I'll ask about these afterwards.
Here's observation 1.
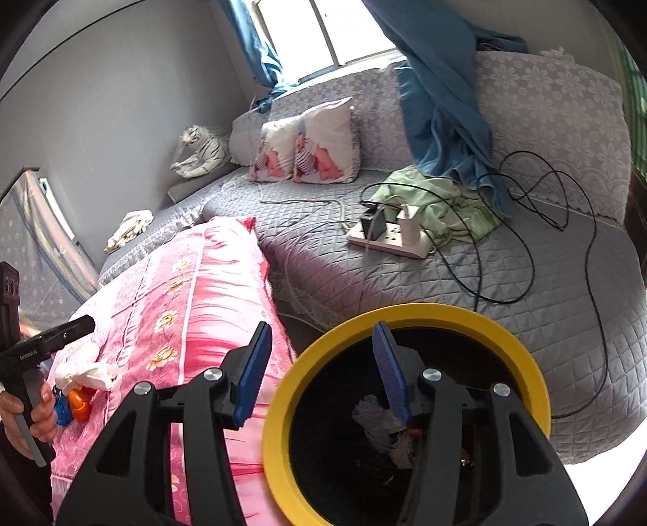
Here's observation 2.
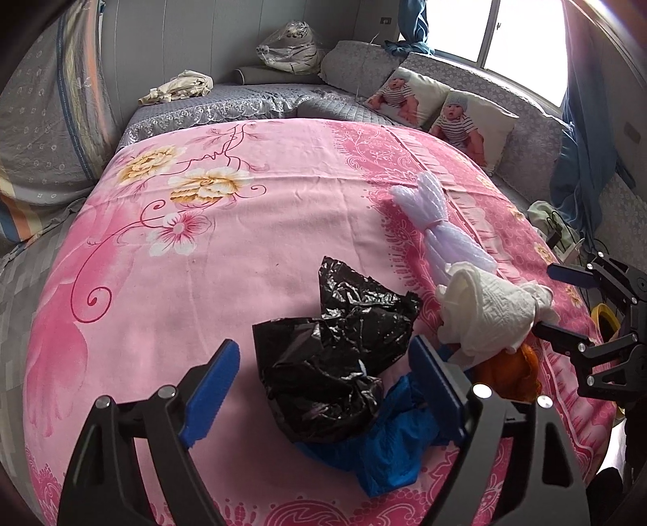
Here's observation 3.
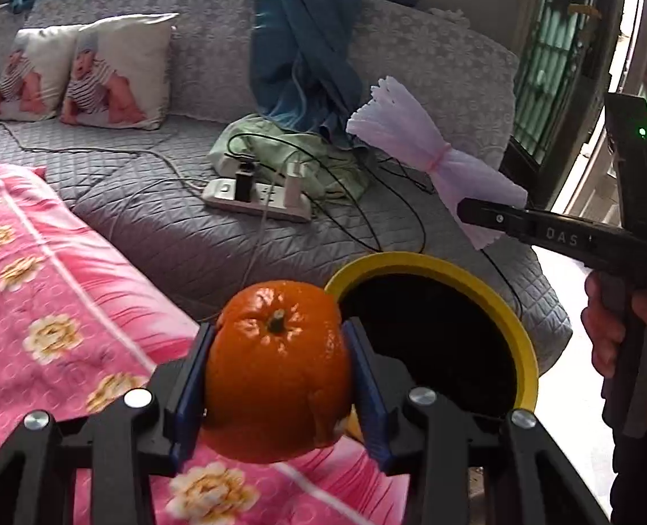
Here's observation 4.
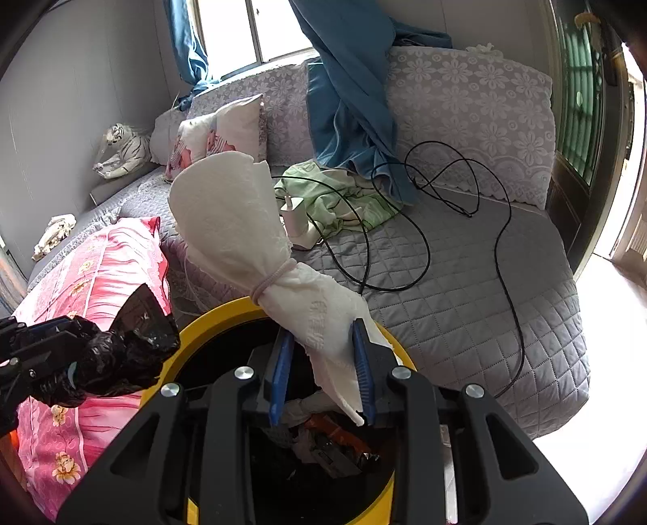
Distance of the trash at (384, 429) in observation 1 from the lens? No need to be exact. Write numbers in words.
thirty-three centimetres
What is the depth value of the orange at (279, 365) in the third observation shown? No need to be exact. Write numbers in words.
nine centimetres
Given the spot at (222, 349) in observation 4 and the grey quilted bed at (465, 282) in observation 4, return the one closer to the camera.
the spot at (222, 349) in observation 4
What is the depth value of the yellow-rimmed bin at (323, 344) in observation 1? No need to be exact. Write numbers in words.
twenty-seven centimetres
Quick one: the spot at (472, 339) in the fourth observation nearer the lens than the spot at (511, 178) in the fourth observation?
yep
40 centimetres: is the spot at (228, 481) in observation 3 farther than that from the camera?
nope
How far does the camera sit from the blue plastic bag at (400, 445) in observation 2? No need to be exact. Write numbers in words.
ten centimetres
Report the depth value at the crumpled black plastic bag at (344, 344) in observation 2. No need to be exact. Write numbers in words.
twelve centimetres
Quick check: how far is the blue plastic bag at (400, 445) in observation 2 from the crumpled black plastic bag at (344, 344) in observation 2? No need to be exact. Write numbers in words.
six centimetres
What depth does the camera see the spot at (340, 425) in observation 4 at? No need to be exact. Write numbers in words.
thirty-three centimetres
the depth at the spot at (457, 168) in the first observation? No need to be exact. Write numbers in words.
fifty-two centimetres
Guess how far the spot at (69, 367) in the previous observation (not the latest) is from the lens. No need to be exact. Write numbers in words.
twenty centimetres
